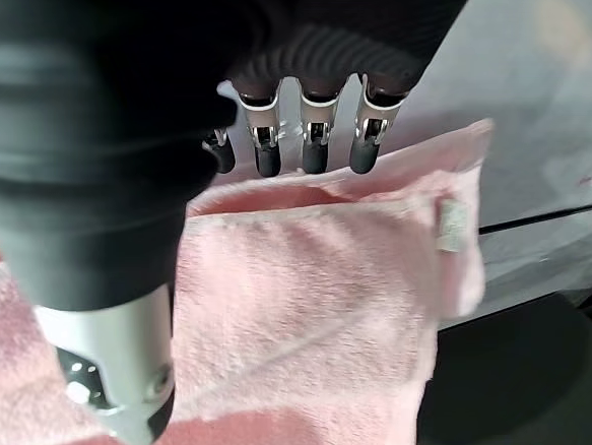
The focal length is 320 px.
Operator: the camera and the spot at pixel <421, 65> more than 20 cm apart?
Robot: No.
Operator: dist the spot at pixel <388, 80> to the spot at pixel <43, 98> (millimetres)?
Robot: ~94 mm.
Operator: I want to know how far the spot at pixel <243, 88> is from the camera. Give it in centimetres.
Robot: ~10.5 cm.
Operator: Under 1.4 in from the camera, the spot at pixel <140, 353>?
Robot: No.
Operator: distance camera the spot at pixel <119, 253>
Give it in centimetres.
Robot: ~6.1 cm.
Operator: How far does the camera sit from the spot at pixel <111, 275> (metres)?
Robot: ~0.062 m.
